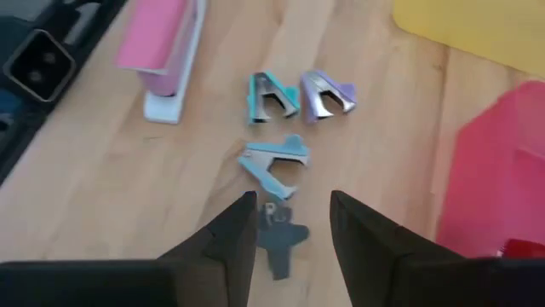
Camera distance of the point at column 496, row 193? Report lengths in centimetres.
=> 19.0
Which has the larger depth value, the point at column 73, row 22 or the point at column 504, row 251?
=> point at column 73, row 22
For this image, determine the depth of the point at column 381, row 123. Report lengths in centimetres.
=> 26.4
